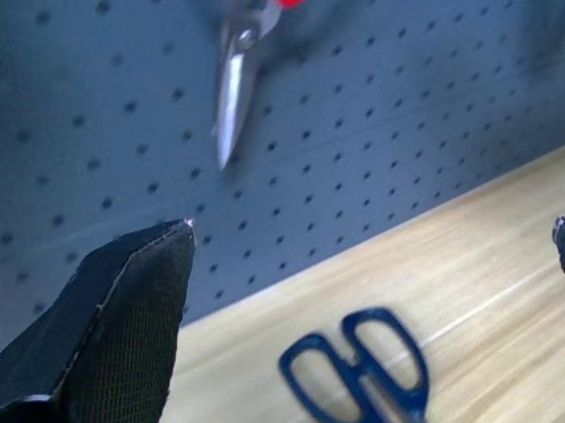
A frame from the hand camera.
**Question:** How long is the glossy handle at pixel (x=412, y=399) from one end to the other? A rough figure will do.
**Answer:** 0.07 m

